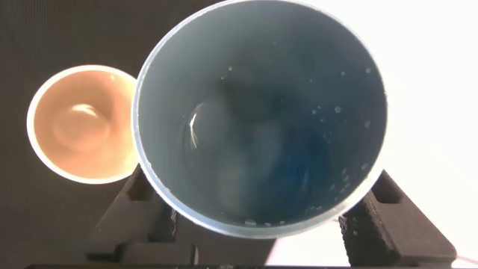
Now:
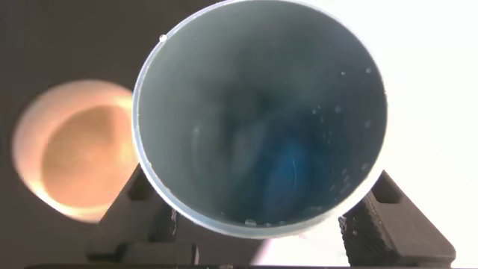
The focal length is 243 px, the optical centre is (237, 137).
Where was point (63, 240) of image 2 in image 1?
[79, 222]
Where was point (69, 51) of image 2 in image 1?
[68, 45]
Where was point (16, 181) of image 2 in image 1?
[32, 167]
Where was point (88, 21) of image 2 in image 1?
[84, 16]
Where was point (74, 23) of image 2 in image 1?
[71, 19]
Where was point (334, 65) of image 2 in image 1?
on the gripper
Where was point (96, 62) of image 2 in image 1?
[95, 54]
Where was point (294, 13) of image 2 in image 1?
on the gripper
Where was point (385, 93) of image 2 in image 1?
on the gripper
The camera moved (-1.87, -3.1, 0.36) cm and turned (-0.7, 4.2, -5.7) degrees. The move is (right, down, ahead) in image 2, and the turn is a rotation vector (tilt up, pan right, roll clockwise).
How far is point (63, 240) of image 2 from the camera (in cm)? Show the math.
Match in image 1: (79, 222)
Lens distortion: small
Without the rotation = (79, 222) rotated by (0.7, -4.2, 5.7) degrees = (45, 205)
Parallax in y = 205 - 240 = -35 px
Pixels from centre = 205 - 137 = 68 px
Depth = (focal length * move down - pixels from centre * move ahead) / parallax = (243 * (-3.1) - 68 * 0.36) / (-35) = (-753.3 - 24.48) / (-35) = -777.78 / (-35) = 22.2 cm
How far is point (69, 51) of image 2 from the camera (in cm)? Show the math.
Match in image 1: (68, 45)
Lens distortion: small
Without the rotation = (68, 45) rotated by (0.7, -4.2, 5.7) degrees = (50, 18)
Parallax in y = 18 - 51 = -33 px
Pixels from centre = 18 - 137 = -119 px
Depth = (focal length * move down - pixels from centre * move ahead) / parallax = (243 * (-3.1) - (-119) * 0.36) / (-33) = (-753.3 - (-42.84)) / (-33) = -710.46 / (-33) = 21.5 cm
